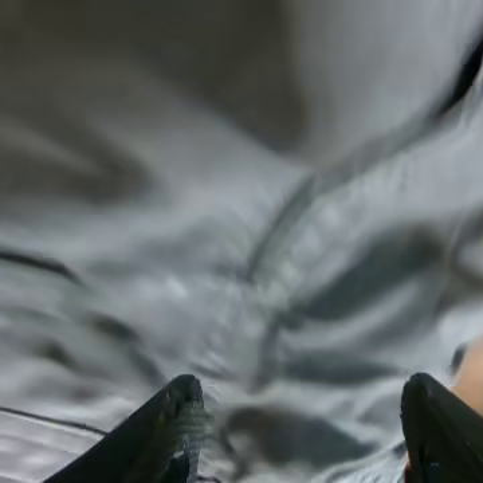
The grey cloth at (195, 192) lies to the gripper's left.
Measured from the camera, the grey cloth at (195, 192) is 16.4 cm away.
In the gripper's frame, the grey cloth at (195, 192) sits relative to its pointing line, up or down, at 1.7 cm up.
